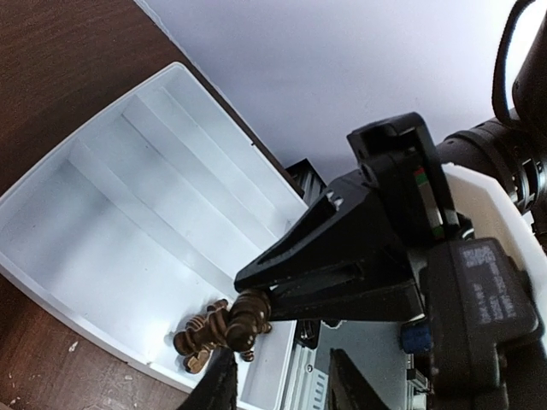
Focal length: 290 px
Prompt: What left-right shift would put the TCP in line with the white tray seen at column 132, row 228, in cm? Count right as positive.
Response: -12.7

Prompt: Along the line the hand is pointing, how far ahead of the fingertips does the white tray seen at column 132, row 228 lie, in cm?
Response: 13.0

